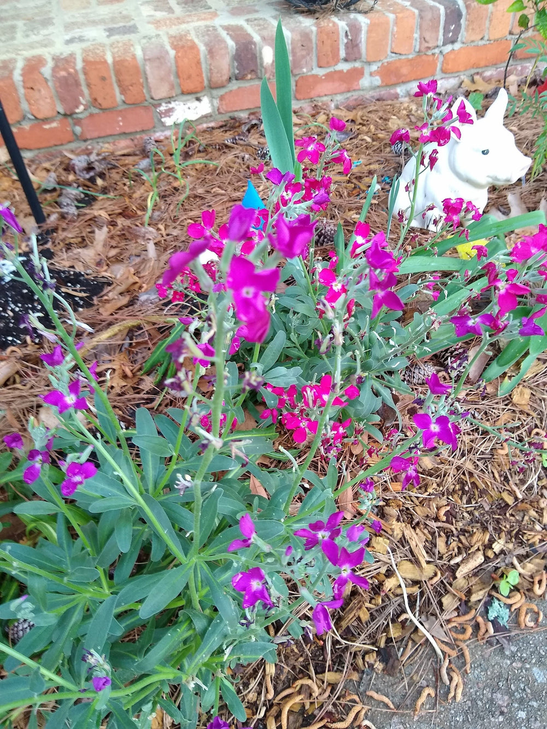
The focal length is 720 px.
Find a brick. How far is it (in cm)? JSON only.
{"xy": [116, 122], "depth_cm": 177.5}
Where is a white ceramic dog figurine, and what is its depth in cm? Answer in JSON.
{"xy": [463, 166], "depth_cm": 139.9}
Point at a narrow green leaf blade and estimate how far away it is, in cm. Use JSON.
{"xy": [284, 87], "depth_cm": 124.0}
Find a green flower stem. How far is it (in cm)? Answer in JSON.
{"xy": [215, 426], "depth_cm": 72.7}
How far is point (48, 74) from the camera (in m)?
1.660
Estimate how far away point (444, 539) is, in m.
1.268
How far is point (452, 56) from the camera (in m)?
1.964
